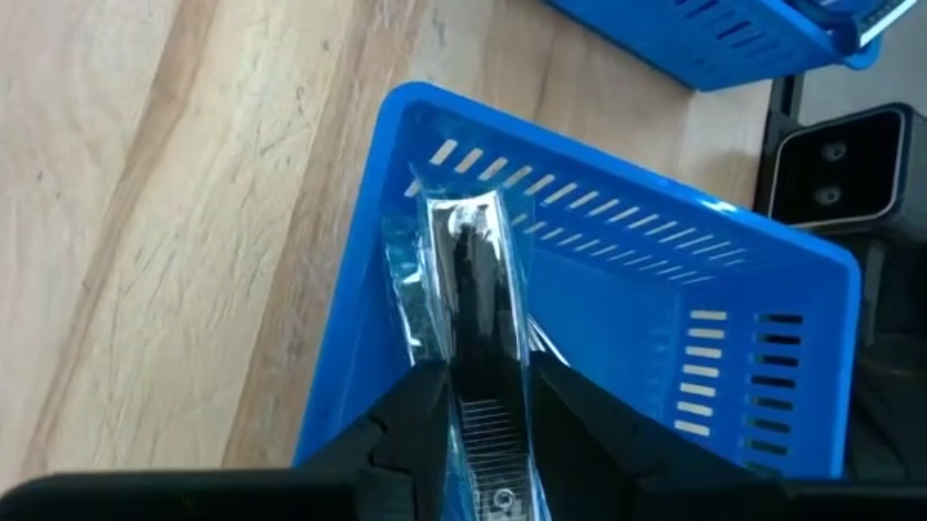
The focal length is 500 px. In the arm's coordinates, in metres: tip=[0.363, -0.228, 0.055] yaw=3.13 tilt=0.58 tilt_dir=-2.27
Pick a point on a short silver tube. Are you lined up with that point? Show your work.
Short silver tube: at (469, 300)
Where the gripper would land: (485, 368)
Error right in the image ≈ -0.006 m
Error up in the image ≈ 0.015 m
Image right, in the arm's axes = (cos(yaw), sin(yaw)) = (cos(3.13), sin(3.13)) = (-1.000, 0.012)
Image up, in the arm's axes = (-sin(yaw), cos(yaw)) = (-0.012, -1.000)
Move = error right · image right + error up · image up = -0.006 · (-1.000, 0.012) + 0.015 · (-0.012, -1.000) = (0.006, -0.015) m
Goal = tip + move = (0.363, -0.228) + (0.006, -0.015) = (0.369, -0.243) m
Length of the move = √(0.006² + (-0.015)²) = 0.016 m
Lined up (within 0.02 m)? 0.016 < 0.02, so yes
